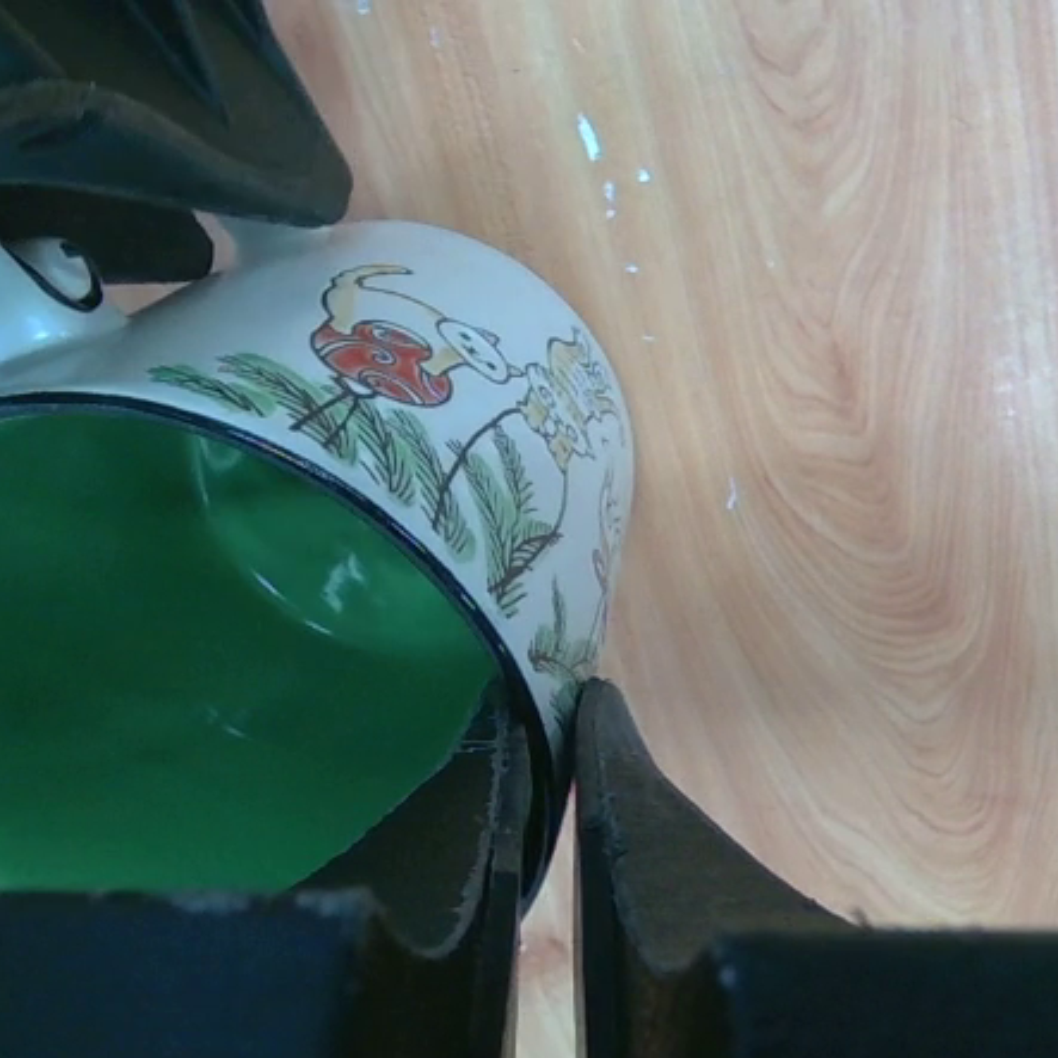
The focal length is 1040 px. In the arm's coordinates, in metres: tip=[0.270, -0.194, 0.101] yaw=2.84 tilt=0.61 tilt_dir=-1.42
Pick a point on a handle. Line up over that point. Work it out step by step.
Handle: pixel (20, 304)
Where the gripper would land: (673, 528)
Gap right in the picture: about -0.062 m
Gap up in the picture: about 0.055 m
Picture right, in the arm's axes = (cos(yaw), sin(yaw)) = (cos(2.84), sin(2.84)) = (-0.955, 0.297)
Picture up, in the arm's axes = (-sin(yaw), cos(yaw)) = (-0.297, -0.955)
Move = gap right * picture right + gap up * picture up = -0.062 * (-0.955, 0.297) + 0.055 * (-0.297, -0.955) = (0.043, -0.071) m
Target = tip + move = (0.270, -0.194) + (0.043, -0.071) = (0.313, -0.265) m
Distance to move = sqrt(0.043^2 + (-0.071)^2) = 0.083 m
Lined up before the move (within 0.02 m)? 0.083 >= 0.02, so no
